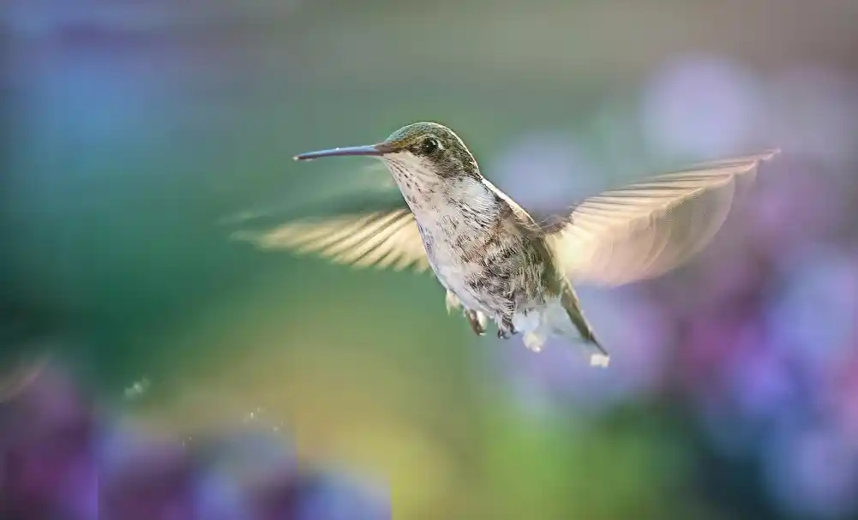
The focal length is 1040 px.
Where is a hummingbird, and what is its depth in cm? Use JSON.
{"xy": [513, 238], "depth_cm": 18.5}
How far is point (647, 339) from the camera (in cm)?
26.4
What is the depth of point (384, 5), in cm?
27.0
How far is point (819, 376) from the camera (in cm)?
26.1
